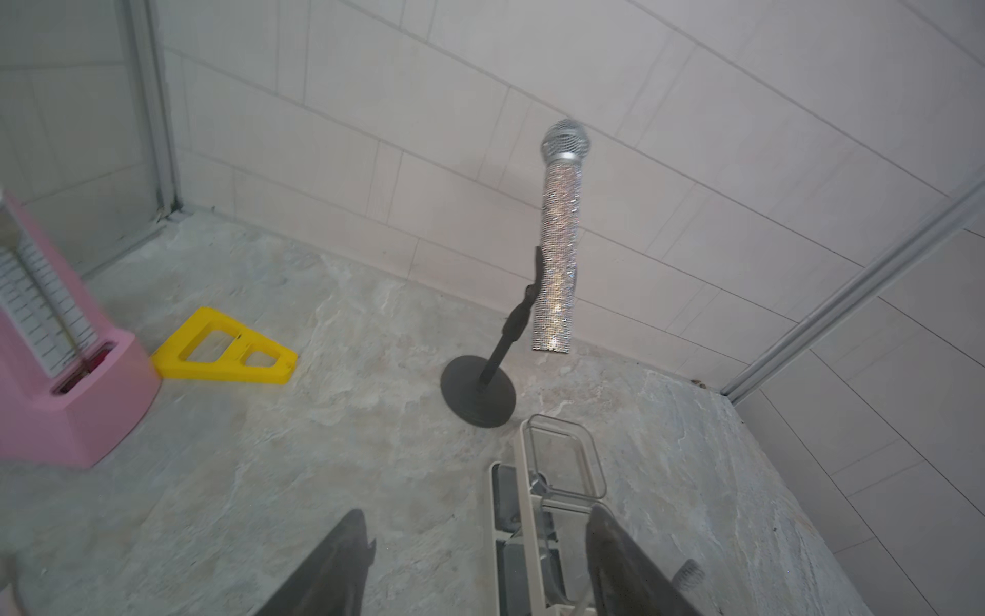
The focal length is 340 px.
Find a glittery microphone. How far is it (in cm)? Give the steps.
Position in the image: (566, 144)
Opposite edges: (545, 350), (568, 119)
Size in the image = √((568 - 545)² + (350 - 119)²) = 232 px
True size ≈ 21.9 cm
Distance from the camera = focal length × true size / size in the image = 340 × 21.9 / 232 = 32.1 cm
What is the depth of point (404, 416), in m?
0.42
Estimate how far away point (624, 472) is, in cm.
48.0
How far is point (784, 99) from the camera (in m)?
0.48
